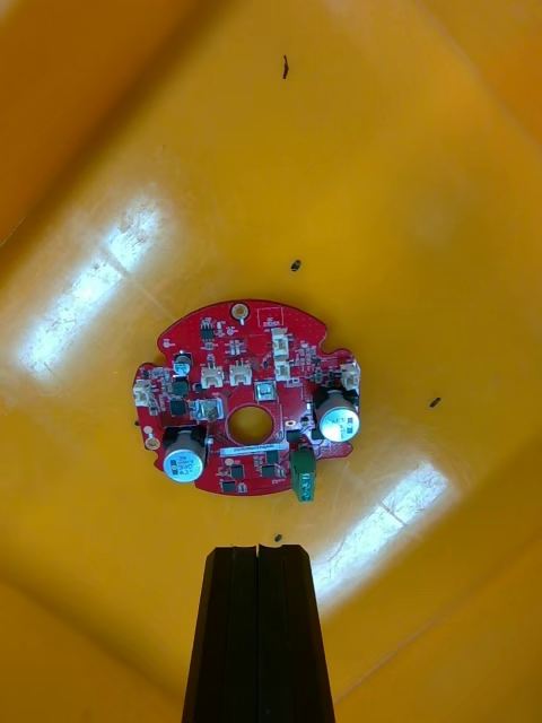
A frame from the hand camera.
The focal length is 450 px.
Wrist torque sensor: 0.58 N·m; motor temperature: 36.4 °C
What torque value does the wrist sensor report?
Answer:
0.58 N·m
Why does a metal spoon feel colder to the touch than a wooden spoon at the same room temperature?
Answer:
Metal conducts heat away from the skin more quickly than wood does.
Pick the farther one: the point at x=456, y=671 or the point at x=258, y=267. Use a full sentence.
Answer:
Looking at the point at x=456, y=671 and the point at x=258, y=267, the one further back is the point at x=456, y=671.
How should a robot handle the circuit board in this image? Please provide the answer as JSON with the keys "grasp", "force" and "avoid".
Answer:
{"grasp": "hold the board by its bare outer edges", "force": "gentle", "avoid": "pressing on the components or bending the board"}
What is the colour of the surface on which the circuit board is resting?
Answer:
Yellow-orange
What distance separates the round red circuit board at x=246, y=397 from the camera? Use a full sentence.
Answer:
Seen from the camera, the round red circuit board at x=246, y=397 lies at a depth of 7.1 inches.
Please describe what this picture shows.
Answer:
A populated circuit board rests on a smooth yellow surface with a few small dark specks around it, while a dark gripper extends into view from the bottom edge.
